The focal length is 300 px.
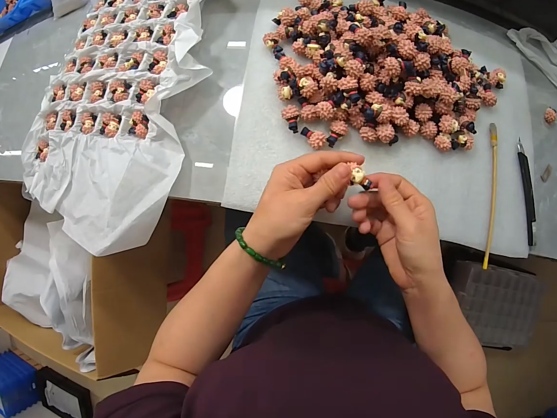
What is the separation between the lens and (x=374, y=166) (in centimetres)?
31.3

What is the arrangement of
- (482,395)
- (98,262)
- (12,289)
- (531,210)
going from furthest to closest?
1. (12,289)
2. (98,262)
3. (531,210)
4. (482,395)

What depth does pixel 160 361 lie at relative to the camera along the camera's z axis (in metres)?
0.27

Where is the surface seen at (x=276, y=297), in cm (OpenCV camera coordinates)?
(-0.2, 14.8, 48.3)

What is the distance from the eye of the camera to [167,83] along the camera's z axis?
318 mm

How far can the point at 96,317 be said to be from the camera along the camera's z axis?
0.40m

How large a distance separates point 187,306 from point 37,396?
1.77 m

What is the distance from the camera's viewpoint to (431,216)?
9.94 inches

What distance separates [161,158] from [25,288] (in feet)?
1.69

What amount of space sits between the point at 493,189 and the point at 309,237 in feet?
1.32

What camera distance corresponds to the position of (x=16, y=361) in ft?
3.56

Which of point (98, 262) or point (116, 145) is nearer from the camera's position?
point (116, 145)

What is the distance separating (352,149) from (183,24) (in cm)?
25.2

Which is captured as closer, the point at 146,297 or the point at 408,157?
the point at 408,157

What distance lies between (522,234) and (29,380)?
2.10 m

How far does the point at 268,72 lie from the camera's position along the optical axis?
0.34 metres

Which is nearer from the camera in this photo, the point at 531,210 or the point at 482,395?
the point at 482,395

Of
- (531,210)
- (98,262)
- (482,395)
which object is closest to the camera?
(482,395)

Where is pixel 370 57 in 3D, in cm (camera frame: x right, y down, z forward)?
(10.3, -16.8, 28.6)

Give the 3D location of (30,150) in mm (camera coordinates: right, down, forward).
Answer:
(-394, -105, 344)

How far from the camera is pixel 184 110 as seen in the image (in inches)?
13.90

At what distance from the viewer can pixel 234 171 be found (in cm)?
33.4

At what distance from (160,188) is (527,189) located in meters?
0.45
